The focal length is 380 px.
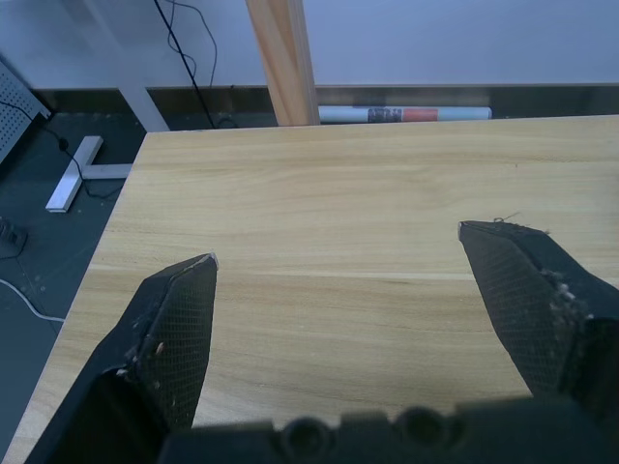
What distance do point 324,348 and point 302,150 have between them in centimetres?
13.1

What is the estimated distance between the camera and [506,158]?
21.9 centimetres

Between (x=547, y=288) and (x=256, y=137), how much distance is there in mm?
223

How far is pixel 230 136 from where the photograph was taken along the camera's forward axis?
265mm

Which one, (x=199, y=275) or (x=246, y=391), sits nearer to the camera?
(x=199, y=275)

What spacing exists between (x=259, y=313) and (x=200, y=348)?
10.1cm

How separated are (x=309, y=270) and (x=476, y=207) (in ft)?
0.319

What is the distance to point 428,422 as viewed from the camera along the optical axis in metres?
0.054

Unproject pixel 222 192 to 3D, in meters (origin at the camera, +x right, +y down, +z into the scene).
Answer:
(-0.054, -0.024, 0.239)

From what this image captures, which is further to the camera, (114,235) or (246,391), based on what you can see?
(114,235)

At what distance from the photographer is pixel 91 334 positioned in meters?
0.192

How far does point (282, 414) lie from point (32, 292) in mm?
1113

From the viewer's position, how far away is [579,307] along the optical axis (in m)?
0.060

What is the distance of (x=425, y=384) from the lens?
0.160m

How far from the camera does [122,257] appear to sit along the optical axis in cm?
22.0

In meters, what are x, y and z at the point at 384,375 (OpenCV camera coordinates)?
(0.032, 0.062, 0.164)

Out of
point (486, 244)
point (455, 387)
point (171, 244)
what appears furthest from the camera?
point (171, 244)

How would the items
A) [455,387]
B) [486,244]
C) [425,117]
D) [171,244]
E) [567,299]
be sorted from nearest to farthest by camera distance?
[567,299]
[486,244]
[455,387]
[171,244]
[425,117]

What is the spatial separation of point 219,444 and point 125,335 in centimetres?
2.7

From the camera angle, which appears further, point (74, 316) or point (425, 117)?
point (425, 117)

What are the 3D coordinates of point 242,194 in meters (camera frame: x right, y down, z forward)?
(-0.041, -0.022, 0.236)

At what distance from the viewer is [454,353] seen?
0.166 m

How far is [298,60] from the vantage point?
23.0 cm
